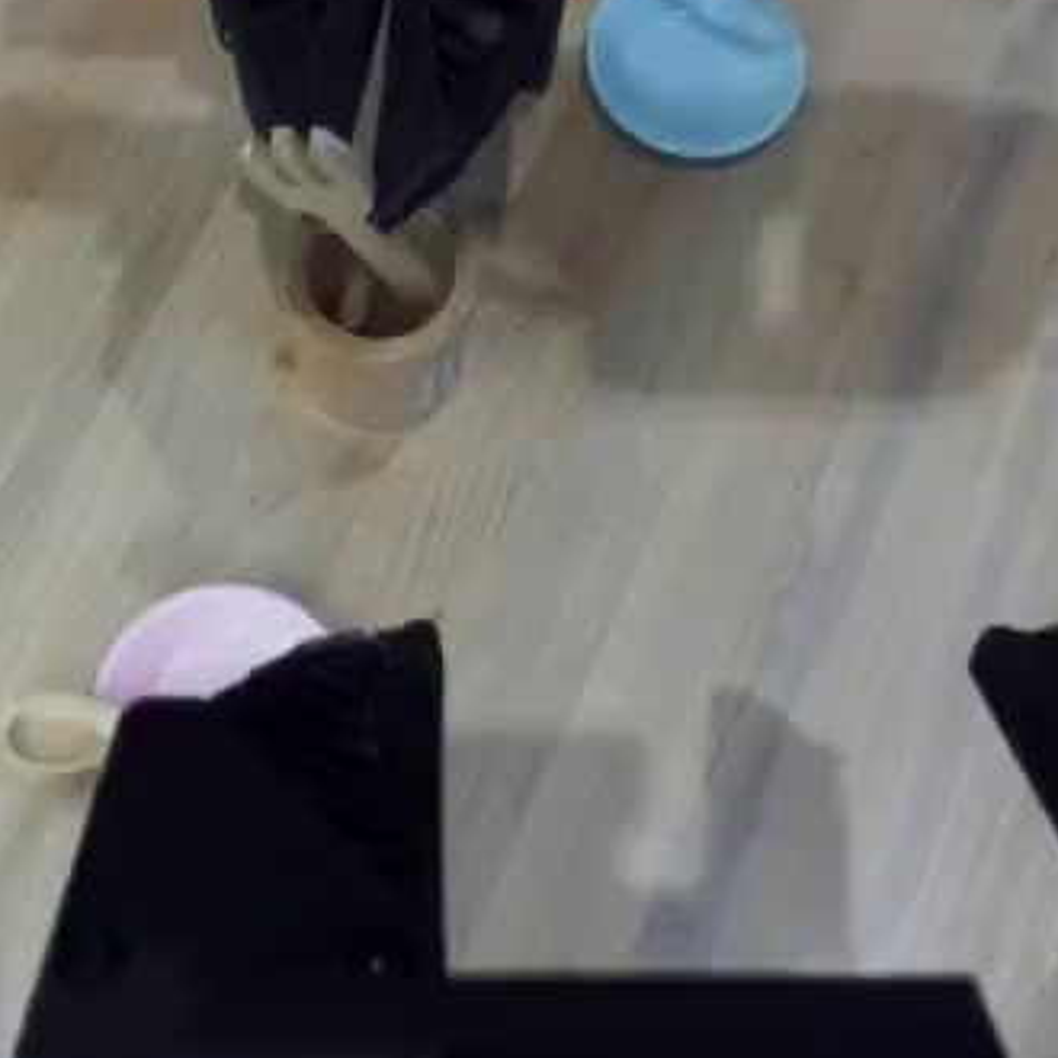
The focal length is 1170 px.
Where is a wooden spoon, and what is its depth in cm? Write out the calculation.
Location: (62, 738)
Endpoints: (60, 694), (60, 774)
Size in the image = 774 - 694 = 80 px
Actual size ≈ 2.4 cm
Depth = focal length · actual size / size in the image = 1170 · 2.4 / 80 = 35.1 cm
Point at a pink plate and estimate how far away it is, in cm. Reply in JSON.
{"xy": [203, 649], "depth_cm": 36.2}
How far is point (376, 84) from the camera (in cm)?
28.2
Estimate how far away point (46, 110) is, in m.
0.407
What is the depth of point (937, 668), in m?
0.383
